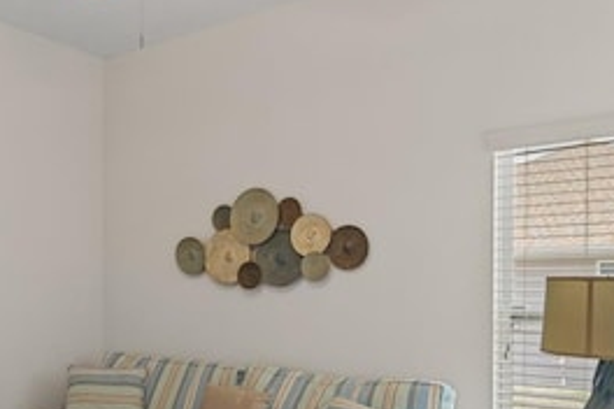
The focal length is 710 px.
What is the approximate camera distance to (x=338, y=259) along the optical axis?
364cm

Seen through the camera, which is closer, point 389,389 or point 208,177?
point 389,389

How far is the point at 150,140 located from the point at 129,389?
1571 mm

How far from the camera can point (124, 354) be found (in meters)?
4.12

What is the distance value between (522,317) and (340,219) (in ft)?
3.14

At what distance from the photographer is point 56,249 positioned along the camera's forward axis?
13.7 ft

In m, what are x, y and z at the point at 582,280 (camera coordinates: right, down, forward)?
(0.89, 0.27, 2.60)

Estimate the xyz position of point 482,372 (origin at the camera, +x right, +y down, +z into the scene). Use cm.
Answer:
(74, 75, 327)

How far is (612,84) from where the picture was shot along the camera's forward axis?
3163 mm

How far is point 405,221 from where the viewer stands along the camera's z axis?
352cm

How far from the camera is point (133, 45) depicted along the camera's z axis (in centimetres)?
441

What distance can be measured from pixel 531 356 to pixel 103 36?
2.90 m

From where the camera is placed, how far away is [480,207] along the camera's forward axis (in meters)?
3.36

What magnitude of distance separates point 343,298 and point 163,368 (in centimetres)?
107

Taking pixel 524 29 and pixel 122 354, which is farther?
pixel 122 354

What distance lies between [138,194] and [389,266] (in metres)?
1.72

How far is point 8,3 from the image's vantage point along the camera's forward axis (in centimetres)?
366

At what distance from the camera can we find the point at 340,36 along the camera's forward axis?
149 inches

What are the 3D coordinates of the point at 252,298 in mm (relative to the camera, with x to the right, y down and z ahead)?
(-314, 524, 3890)

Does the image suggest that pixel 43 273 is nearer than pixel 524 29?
No

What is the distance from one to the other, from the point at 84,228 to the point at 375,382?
7.02 feet
